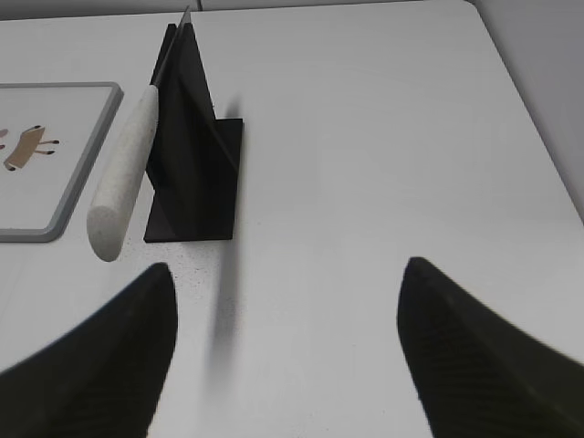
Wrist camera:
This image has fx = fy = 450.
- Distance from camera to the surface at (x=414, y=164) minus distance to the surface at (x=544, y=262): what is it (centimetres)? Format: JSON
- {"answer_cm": 7.2}
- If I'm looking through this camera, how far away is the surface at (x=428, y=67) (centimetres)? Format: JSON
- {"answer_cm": 53.8}
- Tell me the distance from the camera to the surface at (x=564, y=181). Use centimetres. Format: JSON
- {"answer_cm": 43.0}
